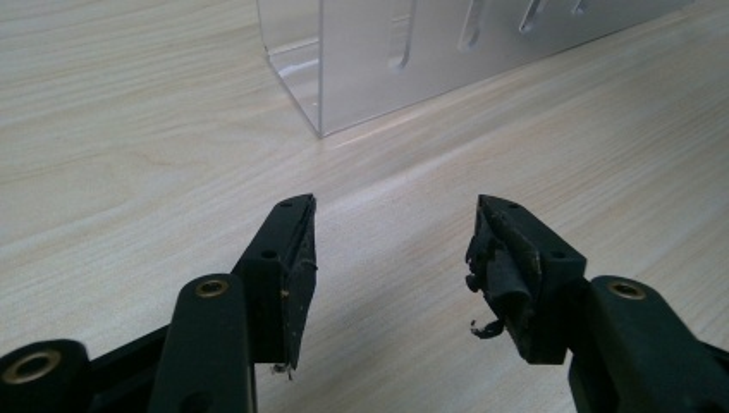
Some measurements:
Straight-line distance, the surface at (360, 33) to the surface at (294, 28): 7 centimeters.
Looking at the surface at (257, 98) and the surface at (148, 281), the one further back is the surface at (257, 98).
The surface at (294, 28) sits 20 centimeters from the camera.
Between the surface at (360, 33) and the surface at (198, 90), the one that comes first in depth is the surface at (360, 33).
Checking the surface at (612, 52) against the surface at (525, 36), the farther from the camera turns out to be the surface at (612, 52).
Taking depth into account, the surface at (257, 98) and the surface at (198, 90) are 3 centimeters apart.
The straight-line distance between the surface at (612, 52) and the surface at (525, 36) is 9 centimeters.
